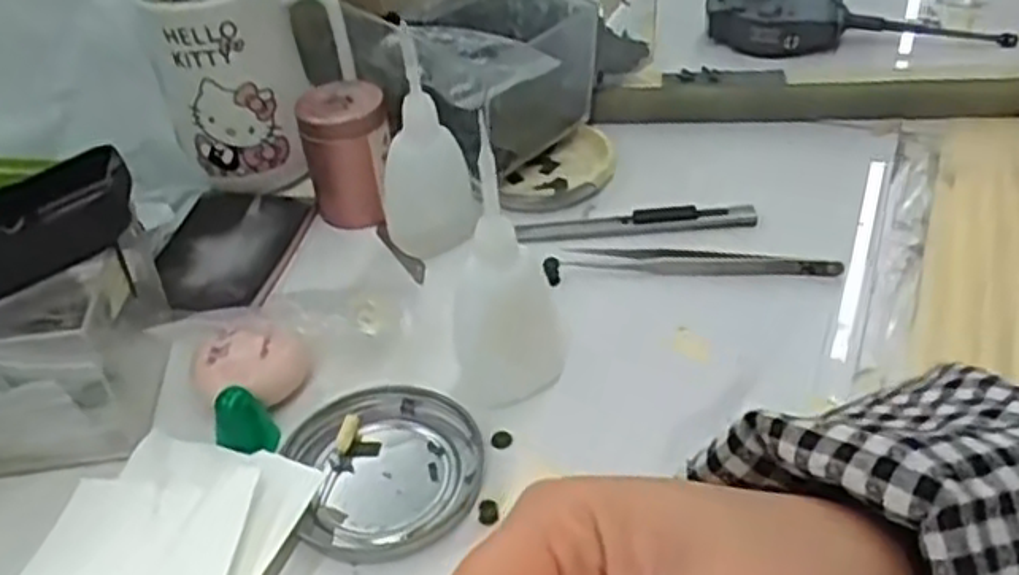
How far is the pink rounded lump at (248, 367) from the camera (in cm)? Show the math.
Edge pixels: (192, 364), (313, 368)
Actual size parallel to the image plane ≈ 5.1 cm
Size in pixels = √((313 - 192)² + (368 - 364)²) = 121 px
Focal length ≈ 940 px
Distance = focal length × actual size / size in pixels = 940 × 5.1 / 121 = 39.6 cm
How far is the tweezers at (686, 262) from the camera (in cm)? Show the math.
Edge pixels: (589, 255), (840, 262)
Actual size parallel to the image plane ≈ 11.9 cm
Size in pixels = √((840 - 589)² + (262 - 255)²) = 251 px
Distance = focal length × actual size / size in pixels = 940 × 11.9 / 251 = 44.6 cm
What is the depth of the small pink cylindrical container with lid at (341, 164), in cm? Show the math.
Edge pixels: (335, 81), (359, 229)
Actual size parallel to the image plane ≈ 7.9 cm
Size in pixels = √((359 - 335)² + (229 - 81)²) = 150 px
Distance = focal length × actual size / size in pixels = 940 × 7.9 / 150 = 49.5 cm
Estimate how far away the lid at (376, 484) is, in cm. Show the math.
Edge pixels: (278, 452), (484, 452)
Actual size parallel to the image plane ≈ 8.0 cm
Size in pixels = 484 - 278 = 206 px
Distance = focal length × actual size / size in pixels = 940 × 8.0 / 206 = 36.5 cm
